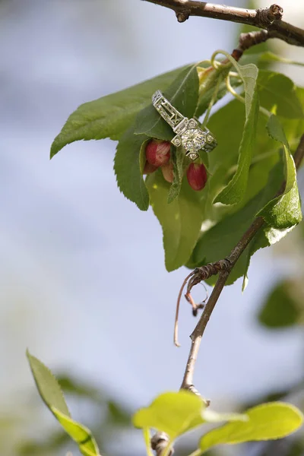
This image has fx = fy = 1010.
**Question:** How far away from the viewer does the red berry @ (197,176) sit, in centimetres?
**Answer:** 25.6

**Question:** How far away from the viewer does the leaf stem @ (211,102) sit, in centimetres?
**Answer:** 27.1

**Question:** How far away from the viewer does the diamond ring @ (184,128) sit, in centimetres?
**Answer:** 24.9

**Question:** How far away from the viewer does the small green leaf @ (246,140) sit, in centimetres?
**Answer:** 23.7

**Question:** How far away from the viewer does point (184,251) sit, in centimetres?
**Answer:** 27.2

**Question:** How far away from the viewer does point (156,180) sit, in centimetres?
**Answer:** 26.6

